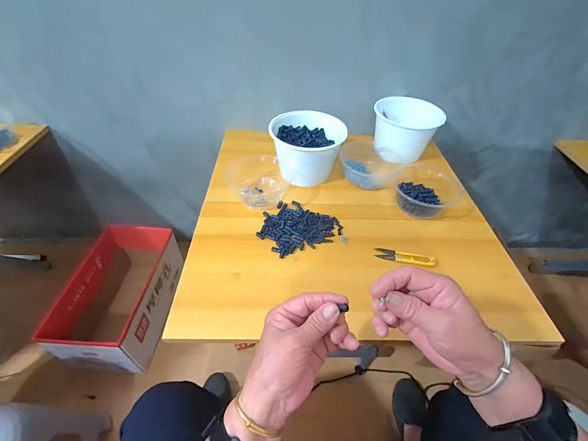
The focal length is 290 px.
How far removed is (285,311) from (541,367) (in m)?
0.909

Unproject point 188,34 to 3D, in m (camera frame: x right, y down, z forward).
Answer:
(-0.232, -0.411, 0.642)

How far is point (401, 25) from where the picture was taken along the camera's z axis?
0.635m

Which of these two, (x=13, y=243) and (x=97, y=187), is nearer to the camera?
(x=97, y=187)

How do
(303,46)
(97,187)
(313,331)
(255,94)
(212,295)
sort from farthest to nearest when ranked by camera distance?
(97,187)
(255,94)
(303,46)
(212,295)
(313,331)

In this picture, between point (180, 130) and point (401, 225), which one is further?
point (180, 130)

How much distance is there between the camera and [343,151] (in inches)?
27.23

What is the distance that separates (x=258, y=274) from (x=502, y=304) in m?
0.392

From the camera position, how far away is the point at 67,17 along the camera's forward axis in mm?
625

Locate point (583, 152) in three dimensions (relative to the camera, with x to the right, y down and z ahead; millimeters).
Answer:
(699, -164, 701)

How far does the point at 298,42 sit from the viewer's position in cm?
63.6

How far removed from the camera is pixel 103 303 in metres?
0.901

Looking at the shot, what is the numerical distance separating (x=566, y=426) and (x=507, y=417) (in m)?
0.042

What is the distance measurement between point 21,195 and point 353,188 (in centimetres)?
103.1

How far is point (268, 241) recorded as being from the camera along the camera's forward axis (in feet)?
1.741

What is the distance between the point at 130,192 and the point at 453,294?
0.967 m

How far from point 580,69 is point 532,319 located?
64.2 centimetres

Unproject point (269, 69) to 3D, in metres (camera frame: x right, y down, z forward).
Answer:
(-0.057, -0.349, 0.672)

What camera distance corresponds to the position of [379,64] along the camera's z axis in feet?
2.264

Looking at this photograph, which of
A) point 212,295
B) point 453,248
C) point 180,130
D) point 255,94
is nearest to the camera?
point 212,295

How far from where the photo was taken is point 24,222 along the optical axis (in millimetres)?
978

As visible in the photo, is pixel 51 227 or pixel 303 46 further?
pixel 51 227

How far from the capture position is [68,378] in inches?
29.14
